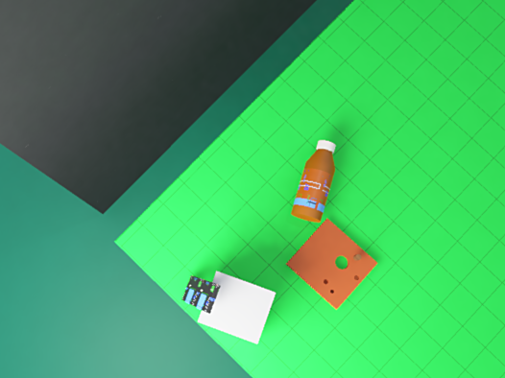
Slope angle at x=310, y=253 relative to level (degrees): 0
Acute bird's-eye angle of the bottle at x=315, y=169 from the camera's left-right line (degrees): 74
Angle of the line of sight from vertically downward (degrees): 10
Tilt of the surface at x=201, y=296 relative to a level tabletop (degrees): 72
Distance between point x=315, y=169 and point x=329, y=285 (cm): 19.7
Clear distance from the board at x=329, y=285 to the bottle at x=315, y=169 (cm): 0.9
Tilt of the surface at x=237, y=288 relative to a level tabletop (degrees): 0
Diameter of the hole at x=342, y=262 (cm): 2.4
